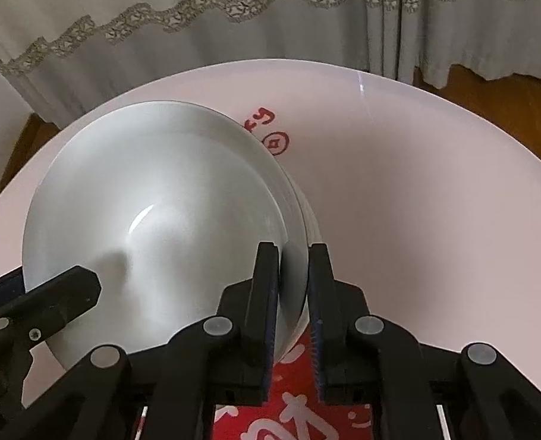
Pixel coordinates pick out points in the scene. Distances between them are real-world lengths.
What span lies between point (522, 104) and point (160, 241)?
4.034 ft

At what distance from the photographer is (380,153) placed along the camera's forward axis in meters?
0.239

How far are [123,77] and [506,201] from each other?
119.1 cm

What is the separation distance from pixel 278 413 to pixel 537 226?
19.2 cm

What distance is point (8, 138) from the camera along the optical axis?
50.30 inches

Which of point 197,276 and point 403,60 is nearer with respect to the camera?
point 197,276

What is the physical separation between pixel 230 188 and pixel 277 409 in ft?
0.424

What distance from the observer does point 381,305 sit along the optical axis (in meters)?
0.198

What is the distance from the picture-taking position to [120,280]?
6.14 inches

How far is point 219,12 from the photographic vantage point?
2.759ft

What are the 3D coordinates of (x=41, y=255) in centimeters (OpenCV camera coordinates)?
(-9.4, 1.9, 13.0)

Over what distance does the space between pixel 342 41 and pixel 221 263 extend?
921mm

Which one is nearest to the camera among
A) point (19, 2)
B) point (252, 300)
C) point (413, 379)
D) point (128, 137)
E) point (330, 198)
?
point (413, 379)

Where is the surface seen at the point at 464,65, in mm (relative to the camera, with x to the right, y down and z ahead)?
(633, -480, 987)

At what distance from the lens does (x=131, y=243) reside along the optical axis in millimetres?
157

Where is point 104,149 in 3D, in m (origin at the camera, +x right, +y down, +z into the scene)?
(-0.070, -0.027, 0.141)

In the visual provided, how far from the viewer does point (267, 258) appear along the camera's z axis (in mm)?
106

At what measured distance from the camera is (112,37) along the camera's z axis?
3.064 ft

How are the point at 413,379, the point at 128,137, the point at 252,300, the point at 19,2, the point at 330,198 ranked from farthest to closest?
the point at 19,2, the point at 330,198, the point at 128,137, the point at 252,300, the point at 413,379

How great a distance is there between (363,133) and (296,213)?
15.5cm

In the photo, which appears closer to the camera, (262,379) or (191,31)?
(262,379)

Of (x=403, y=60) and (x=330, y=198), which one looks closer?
(x=330, y=198)

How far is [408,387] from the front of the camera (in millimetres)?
60
